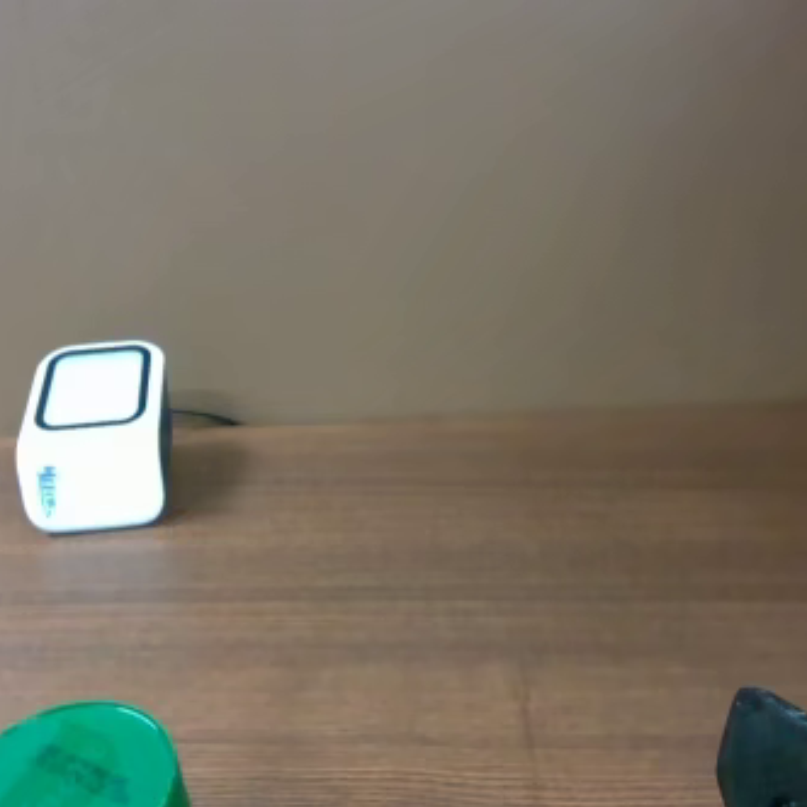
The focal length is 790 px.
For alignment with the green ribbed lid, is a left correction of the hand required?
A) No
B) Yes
B

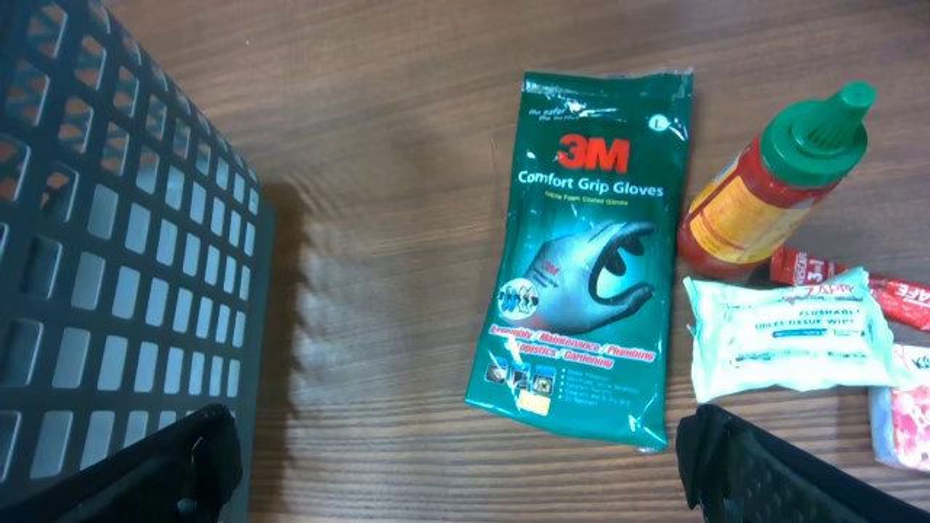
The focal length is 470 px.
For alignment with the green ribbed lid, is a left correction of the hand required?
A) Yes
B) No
B

